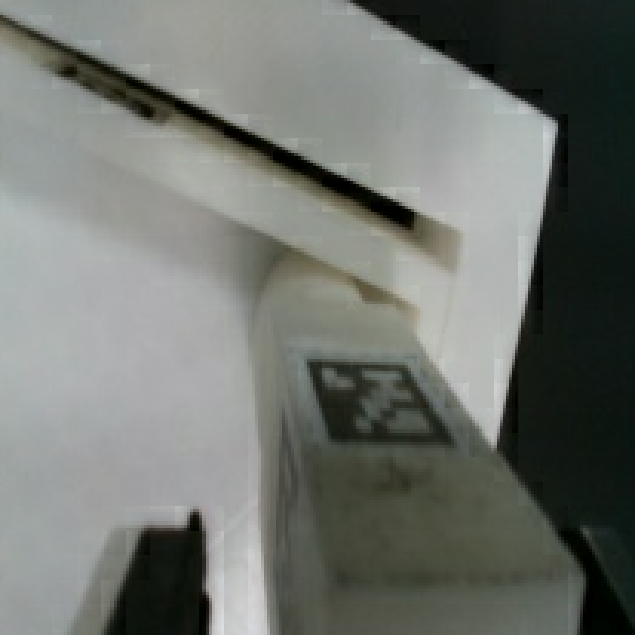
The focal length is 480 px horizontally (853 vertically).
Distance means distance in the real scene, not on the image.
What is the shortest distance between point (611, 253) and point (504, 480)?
0.112 metres

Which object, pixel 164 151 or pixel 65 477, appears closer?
pixel 164 151

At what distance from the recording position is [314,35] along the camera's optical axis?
0.337ft

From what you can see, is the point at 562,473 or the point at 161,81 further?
the point at 562,473

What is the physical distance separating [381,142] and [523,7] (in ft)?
0.197

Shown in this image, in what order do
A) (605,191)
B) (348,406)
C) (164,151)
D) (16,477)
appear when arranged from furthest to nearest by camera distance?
(605,191) → (16,477) → (164,151) → (348,406)

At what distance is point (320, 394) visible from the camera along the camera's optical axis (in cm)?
8.2

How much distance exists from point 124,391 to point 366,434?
0.084 meters

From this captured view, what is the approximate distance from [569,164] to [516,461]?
0.187 feet

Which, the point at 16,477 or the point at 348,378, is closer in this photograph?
the point at 348,378

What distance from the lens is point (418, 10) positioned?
13.3 cm

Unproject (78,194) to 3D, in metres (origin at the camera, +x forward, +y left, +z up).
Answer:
(0.123, 0.060, 0.017)

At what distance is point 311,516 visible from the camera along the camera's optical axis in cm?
6.2

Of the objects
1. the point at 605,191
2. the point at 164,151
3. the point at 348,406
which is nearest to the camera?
the point at 348,406

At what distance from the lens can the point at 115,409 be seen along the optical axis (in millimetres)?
134

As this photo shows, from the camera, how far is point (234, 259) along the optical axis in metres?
0.133

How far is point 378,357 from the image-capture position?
0.313ft

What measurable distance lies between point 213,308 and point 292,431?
0.065m

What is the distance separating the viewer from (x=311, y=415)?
0.077m

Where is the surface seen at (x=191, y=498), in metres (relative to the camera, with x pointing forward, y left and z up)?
(0.142, 0.036, -0.029)

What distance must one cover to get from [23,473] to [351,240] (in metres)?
0.095

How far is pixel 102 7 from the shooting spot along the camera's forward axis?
95mm

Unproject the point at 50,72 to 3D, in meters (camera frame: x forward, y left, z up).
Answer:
(0.095, 0.052, 0.027)
